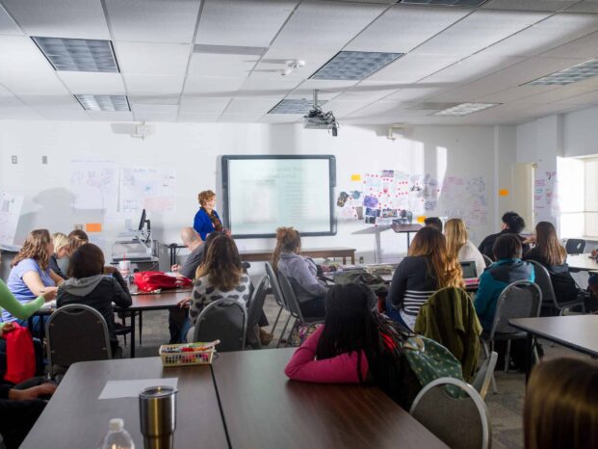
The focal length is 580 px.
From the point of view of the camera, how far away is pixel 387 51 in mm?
4676

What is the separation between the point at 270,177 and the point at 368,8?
4.81 m

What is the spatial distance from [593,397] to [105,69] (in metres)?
4.98

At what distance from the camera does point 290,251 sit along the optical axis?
4703 mm

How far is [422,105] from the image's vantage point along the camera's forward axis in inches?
283

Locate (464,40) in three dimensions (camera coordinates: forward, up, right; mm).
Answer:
(4388, 1399, 1263)

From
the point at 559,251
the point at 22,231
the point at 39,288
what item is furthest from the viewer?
the point at 22,231

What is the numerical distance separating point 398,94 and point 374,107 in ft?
2.44

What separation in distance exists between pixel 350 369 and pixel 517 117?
7.23m

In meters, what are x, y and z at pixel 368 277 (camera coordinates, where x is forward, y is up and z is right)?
(4.66, -0.43, 0.56)

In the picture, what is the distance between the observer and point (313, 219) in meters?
8.48

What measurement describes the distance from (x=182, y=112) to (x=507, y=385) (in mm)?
4984

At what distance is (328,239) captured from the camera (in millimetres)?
8563

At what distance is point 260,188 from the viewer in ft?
27.1

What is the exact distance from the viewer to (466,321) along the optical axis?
3180mm

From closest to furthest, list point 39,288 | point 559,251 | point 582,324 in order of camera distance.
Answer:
1. point 582,324
2. point 39,288
3. point 559,251

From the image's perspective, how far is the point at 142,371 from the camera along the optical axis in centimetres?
223

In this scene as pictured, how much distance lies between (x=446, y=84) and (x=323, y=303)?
2.83 metres

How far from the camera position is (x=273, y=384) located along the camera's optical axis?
205 cm

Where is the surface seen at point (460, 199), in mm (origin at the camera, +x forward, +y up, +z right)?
(8971, 383, 2522)

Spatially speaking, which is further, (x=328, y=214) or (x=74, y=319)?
(x=328, y=214)

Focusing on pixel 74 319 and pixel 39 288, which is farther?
pixel 39 288

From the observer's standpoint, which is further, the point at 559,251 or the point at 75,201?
the point at 75,201
